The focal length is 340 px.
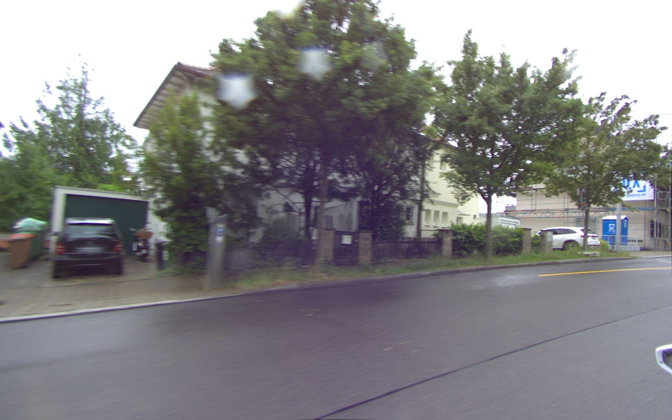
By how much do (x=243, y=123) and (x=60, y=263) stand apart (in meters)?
6.49

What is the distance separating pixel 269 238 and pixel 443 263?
18.6ft

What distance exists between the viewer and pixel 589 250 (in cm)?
1414

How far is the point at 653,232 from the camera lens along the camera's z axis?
28.4 meters

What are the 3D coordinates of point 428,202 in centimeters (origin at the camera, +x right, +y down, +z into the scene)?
(461, -52, 1755)

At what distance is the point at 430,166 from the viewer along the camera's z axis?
14453mm

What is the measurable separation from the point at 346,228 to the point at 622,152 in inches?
484

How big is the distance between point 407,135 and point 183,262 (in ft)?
27.5

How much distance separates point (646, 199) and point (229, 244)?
3206cm

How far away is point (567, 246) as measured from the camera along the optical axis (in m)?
15.8

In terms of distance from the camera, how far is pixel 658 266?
11.2 meters

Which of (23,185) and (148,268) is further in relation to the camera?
(23,185)

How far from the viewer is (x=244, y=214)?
10860mm

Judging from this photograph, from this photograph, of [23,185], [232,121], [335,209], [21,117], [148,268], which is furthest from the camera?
[21,117]

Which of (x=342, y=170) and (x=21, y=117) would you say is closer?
(x=342, y=170)

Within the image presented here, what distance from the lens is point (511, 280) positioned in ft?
26.9

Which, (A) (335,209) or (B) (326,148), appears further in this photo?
(A) (335,209)

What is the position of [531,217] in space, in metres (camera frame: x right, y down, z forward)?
(17.78, 0.40, 31.75)

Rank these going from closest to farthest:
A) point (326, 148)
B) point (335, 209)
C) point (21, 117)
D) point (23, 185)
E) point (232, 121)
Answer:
point (232, 121) < point (326, 148) < point (335, 209) < point (23, 185) < point (21, 117)

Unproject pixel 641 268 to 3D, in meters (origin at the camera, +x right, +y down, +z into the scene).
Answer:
(9.32, 1.65, 10.59)

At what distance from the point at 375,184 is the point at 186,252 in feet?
25.5

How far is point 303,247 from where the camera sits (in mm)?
12394

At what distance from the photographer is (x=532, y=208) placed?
3163 centimetres
